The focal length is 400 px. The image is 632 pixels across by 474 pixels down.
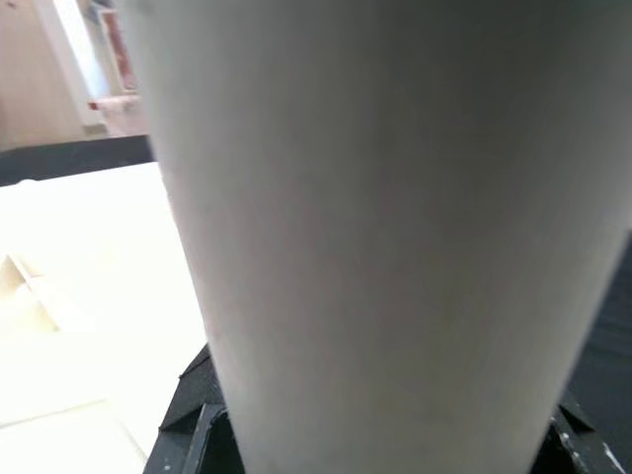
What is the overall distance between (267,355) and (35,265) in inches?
14.09

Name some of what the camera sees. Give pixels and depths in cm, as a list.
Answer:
- leg (375,228): 4.1 cm

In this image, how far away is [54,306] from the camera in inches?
11.62

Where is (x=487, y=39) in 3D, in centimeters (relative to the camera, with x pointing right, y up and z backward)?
(1.5, 1.6, -3.4)

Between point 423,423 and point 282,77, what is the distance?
0.048 m

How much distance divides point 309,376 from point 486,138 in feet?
0.118

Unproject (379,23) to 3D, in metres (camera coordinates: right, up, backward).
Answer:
(0.005, 0.018, -0.034)

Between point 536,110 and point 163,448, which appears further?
point 163,448

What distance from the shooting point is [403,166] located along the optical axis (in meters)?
0.038

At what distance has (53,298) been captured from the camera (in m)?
0.301

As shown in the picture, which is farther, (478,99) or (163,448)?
(163,448)

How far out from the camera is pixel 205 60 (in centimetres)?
3.8

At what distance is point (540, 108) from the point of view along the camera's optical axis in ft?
0.121

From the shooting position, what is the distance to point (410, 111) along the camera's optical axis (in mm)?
36

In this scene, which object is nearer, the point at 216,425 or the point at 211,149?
the point at 211,149

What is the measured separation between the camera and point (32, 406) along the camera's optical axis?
0.228 metres

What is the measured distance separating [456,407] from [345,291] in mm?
25

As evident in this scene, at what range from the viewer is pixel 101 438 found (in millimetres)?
208
